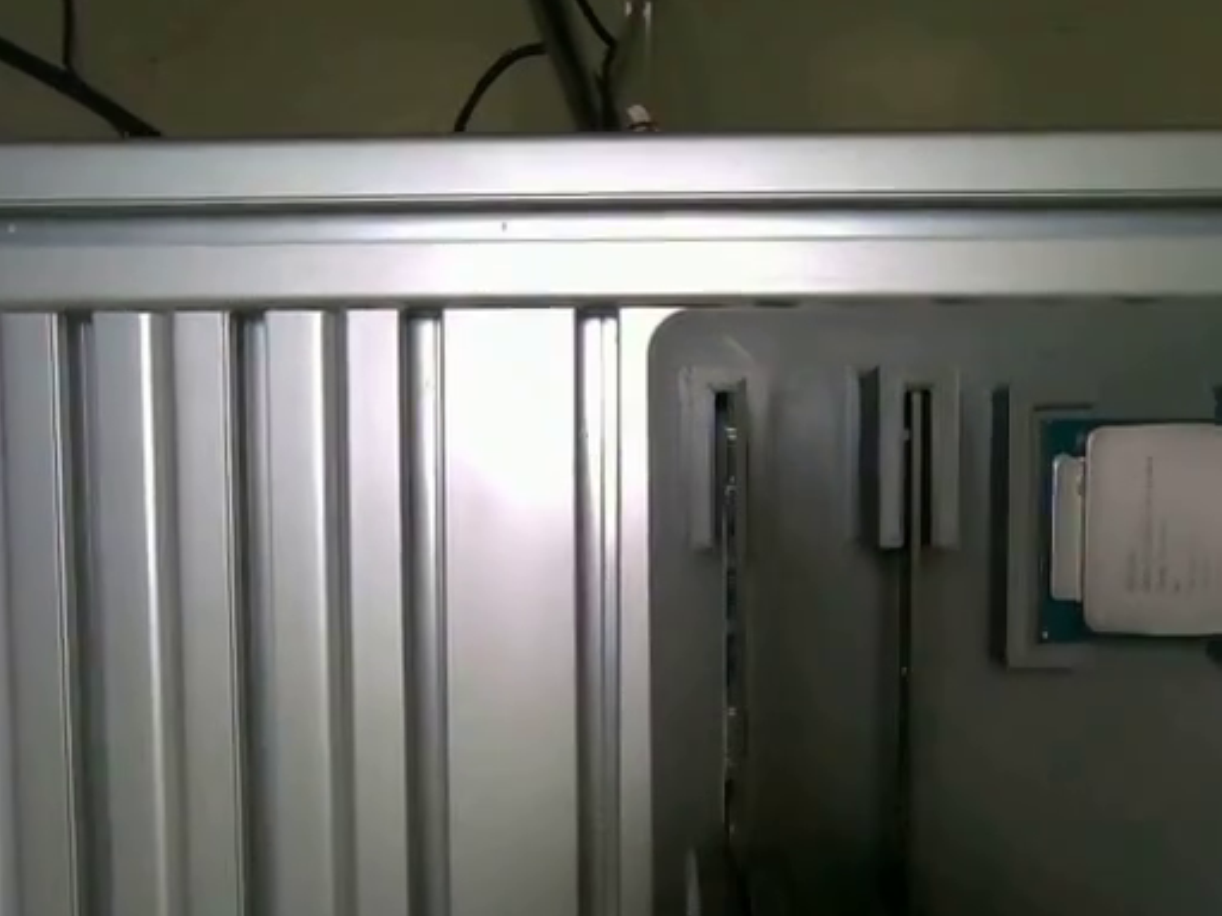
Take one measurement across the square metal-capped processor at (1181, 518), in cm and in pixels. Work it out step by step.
Actual size ≈ 4.2 cm
Edge pixels: (1181, 424), (1181, 634)
Size in the image = 634 - 424 = 210 px
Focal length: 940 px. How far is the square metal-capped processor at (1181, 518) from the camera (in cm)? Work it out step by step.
Depth = focal length × actual size / size in the image = 940 × 4.2 / 210 = 18.8 cm
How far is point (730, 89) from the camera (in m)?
1.014
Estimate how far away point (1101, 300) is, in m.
0.202
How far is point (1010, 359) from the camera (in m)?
0.197
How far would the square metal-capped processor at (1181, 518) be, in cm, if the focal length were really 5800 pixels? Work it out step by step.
Depth = focal length × actual size / size in the image = 5800 × 4.2 / 210 = 116.0 cm
